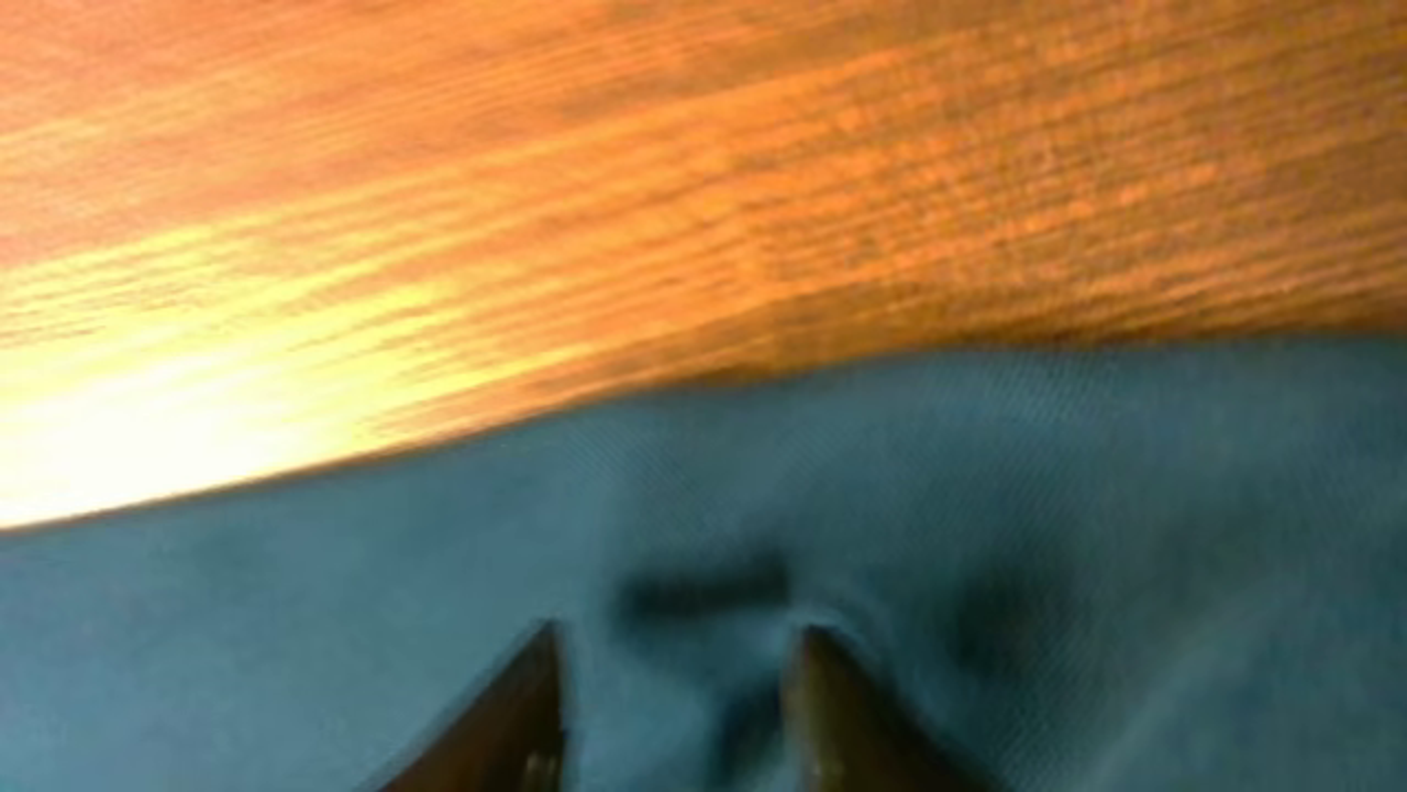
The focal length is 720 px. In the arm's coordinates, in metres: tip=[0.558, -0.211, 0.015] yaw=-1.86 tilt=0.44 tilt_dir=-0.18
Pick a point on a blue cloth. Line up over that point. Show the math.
Blue cloth: pixel (1087, 531)
Going straight down, the gripper lands at: (701, 619)
Offset right in the picture ≈ 0.058 m
Offset up in the picture ≈ 0.015 m
Picture right, in the arm's axes = (cos(yaw), sin(yaw)) = (cos(-1.86), sin(-1.86)) = (-0.285, -0.958)
Picture up, in the arm's axes = (-sin(yaw), cos(yaw)) = (0.958, -0.285)
Move = offset right · picture right + offset up · picture up = 0.058 · (-0.285, -0.958) + 0.015 · (0.958, -0.285) = (-0.002, -0.060) m
Goal = tip + move = (0.558, -0.211) + (-0.002, -0.060) = (0.556, -0.271) m
Distance to move = √((-0.002)² + (-0.060)²) = 0.060 m
Lined up before moving (within 0.02 m)? 0.060 ≥ 0.02, so no
